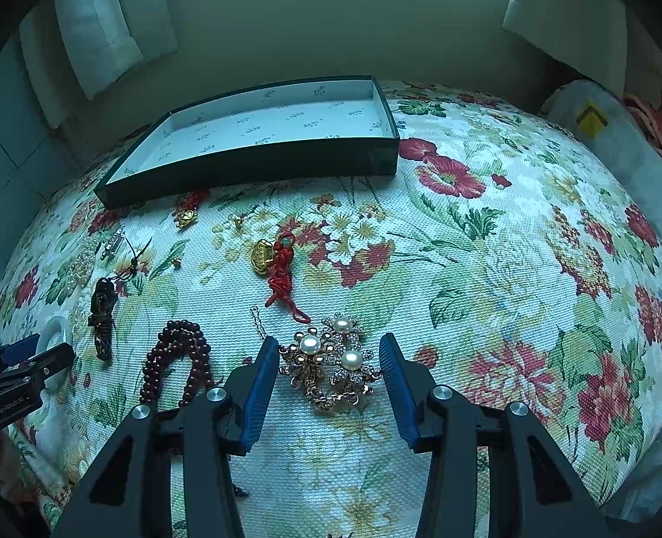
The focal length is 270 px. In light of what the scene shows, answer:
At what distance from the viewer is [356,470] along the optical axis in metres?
0.094

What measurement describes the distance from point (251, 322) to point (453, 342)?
4.32 inches

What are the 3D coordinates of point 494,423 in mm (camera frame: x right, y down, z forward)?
(51, 48, 62)

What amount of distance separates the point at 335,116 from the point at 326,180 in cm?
13.2

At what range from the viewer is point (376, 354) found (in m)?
0.126

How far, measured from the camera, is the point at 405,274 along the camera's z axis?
0.499ft

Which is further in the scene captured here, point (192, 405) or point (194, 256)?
point (194, 256)

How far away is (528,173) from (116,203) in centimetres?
45.1

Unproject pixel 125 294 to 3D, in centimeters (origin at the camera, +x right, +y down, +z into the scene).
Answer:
(-15.9, 1.8, 16.1)

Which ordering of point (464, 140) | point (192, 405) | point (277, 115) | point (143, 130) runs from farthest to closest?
point (143, 130) → point (277, 115) → point (464, 140) → point (192, 405)

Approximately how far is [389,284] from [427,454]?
0.307 ft

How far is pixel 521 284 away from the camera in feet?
0.457

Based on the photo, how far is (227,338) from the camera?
5.39 inches

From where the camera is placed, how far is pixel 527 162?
220 millimetres

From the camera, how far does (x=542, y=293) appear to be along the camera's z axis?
0.133 m

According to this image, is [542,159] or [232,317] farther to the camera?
[542,159]

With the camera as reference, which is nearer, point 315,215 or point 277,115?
point 315,215

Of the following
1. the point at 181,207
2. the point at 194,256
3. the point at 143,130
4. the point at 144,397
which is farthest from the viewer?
the point at 143,130

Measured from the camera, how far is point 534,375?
4.18 inches

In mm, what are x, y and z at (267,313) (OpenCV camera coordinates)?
(-35, 25, 144)

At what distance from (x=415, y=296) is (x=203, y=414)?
0.392 feet

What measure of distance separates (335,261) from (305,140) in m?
0.096

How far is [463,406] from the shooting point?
0.067m
